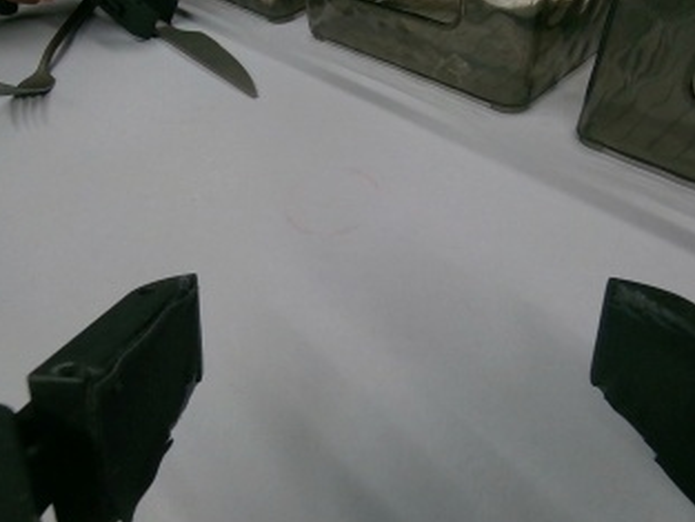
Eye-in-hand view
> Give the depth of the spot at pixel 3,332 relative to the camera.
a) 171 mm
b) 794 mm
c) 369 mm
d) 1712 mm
a) 171 mm
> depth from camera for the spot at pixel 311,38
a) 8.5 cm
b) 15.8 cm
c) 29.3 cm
c) 29.3 cm
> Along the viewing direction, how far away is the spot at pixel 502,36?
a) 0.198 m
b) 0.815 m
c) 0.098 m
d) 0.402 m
a) 0.198 m
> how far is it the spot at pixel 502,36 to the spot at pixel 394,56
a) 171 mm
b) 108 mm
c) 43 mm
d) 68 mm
d) 68 mm
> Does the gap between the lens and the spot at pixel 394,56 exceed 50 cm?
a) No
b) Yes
a) No
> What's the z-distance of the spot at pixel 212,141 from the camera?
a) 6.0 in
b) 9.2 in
b) 9.2 in
